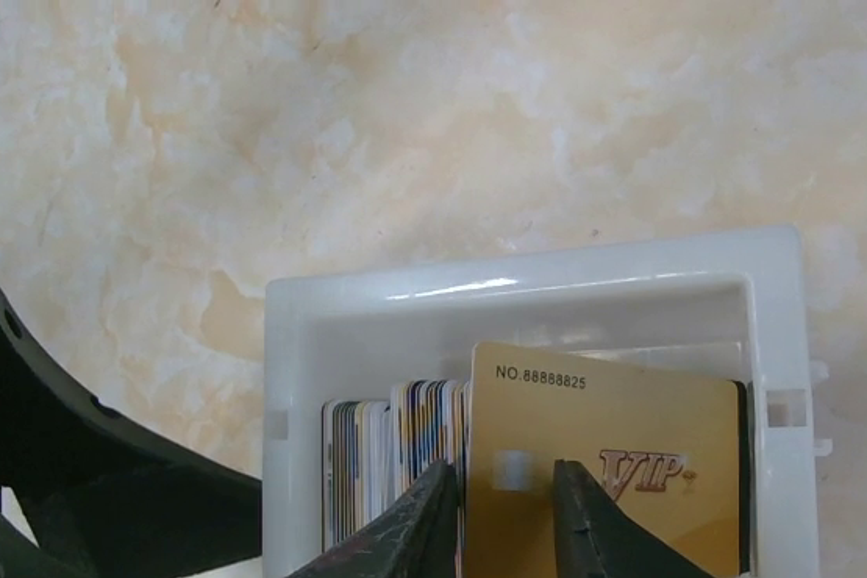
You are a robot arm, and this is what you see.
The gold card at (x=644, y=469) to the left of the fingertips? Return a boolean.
false

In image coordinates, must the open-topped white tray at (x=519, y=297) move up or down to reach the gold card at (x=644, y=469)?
down

